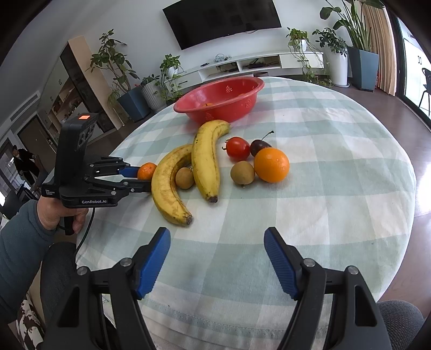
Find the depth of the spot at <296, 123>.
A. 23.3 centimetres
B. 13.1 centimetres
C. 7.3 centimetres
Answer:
A. 23.3 centimetres
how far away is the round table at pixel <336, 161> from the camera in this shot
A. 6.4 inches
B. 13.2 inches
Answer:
A. 6.4 inches
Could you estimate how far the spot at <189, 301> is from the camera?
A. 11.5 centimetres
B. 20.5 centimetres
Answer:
A. 11.5 centimetres
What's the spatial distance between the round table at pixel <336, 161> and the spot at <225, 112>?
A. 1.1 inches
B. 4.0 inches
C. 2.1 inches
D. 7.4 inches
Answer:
D. 7.4 inches
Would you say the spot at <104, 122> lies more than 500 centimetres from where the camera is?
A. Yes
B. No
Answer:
B. No
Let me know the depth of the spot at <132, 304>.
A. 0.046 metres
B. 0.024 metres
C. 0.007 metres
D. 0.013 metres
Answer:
A. 0.046 metres
